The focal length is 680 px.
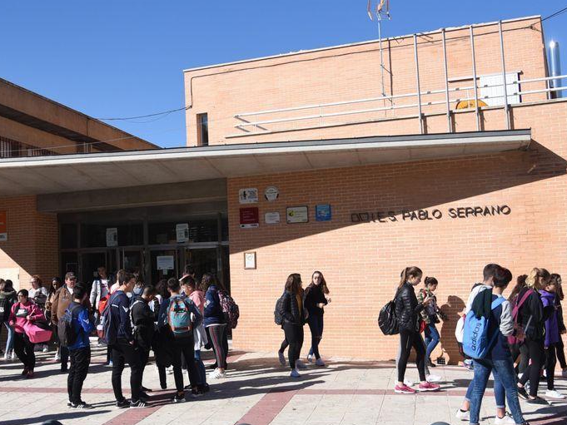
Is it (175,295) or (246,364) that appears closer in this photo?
(175,295)

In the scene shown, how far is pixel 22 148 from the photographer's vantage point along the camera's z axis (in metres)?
18.8

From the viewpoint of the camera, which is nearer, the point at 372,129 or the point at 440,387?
the point at 440,387

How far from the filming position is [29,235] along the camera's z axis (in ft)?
51.4

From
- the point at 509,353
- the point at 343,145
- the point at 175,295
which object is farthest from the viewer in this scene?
the point at 343,145

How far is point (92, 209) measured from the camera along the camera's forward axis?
623 inches

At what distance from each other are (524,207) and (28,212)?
35.6 feet

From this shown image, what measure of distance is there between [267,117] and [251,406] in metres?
11.6

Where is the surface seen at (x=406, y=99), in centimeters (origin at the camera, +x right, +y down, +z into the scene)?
(316, -293, 1796)

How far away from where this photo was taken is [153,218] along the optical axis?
15.6m

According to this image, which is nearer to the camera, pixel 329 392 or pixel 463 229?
pixel 329 392

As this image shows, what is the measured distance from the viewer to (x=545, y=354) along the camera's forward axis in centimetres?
942

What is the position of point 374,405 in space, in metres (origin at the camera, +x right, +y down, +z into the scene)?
(1.10, 2.36, 8.45)

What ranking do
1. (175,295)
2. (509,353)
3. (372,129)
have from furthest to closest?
(372,129), (175,295), (509,353)

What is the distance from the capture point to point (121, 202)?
49.4ft

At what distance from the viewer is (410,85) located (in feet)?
59.4

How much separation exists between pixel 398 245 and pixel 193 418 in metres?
5.54

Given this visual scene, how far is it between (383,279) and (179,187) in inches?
189

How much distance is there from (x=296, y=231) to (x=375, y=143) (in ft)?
8.89

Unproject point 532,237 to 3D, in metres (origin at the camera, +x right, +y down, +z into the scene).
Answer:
(4.01, 0.40, 11.47)

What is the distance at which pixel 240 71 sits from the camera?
64.8ft

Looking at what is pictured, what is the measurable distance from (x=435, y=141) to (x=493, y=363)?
15.1 ft

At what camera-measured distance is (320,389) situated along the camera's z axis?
951 cm
